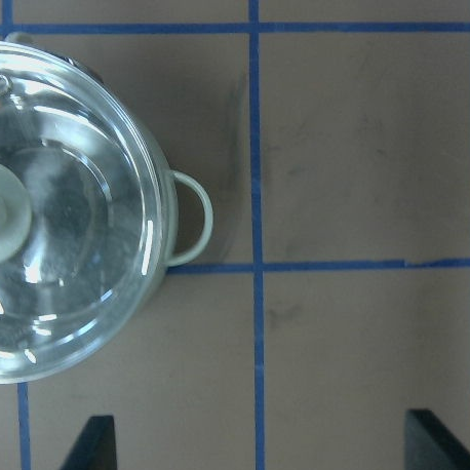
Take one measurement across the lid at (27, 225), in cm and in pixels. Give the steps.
Real size: about 24.5 cm
Endpoints: (27, 47), (27, 379)
Size in the image = 379 - 47 = 332 px
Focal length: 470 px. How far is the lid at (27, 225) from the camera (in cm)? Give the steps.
Distance from the camera = focal length * real size / size in the image = 470 * 24.5 / 332 = 34.7 cm
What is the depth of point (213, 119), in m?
0.48
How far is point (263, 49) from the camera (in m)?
0.47
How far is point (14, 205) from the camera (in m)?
0.32
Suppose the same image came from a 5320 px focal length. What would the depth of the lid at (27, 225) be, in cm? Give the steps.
Distance from the camera = focal length * real size / size in the image = 5320 * 24.5 / 332 = 392.6 cm
